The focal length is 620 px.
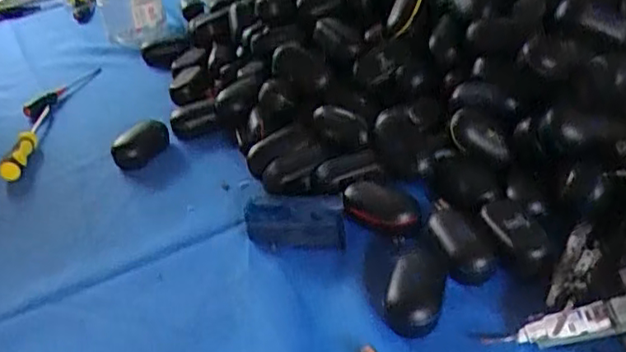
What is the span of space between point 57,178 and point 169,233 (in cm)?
20.9

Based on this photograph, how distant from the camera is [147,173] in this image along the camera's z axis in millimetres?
622

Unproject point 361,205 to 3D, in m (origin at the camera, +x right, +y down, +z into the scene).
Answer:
(0.039, 0.024, 0.496)

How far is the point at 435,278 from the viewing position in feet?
1.364

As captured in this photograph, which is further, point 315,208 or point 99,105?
point 99,105

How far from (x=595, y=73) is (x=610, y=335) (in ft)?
0.685

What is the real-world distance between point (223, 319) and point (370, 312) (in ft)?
0.343

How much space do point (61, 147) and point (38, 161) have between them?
3.3 cm

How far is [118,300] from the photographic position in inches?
17.98

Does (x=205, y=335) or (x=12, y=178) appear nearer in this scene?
(x=205, y=335)

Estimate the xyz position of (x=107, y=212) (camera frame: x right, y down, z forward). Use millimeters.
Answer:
(-188, 34, 564)

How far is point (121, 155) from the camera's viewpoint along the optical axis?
63.5cm

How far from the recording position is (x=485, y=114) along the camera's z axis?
0.507m

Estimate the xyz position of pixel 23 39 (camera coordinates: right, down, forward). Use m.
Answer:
(-0.507, -0.240, 1.078)

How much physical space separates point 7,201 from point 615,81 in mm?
556

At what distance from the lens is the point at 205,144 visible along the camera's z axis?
2.138ft

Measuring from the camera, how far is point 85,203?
58.7 centimetres

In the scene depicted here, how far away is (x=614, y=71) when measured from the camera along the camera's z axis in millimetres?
455

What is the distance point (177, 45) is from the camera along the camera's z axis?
813mm

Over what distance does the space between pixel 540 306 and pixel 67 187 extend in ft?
1.552

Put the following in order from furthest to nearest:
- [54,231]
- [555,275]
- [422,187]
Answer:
1. [54,231]
2. [422,187]
3. [555,275]

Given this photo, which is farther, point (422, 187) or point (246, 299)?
point (422, 187)

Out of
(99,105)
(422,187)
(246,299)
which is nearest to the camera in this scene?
(246,299)
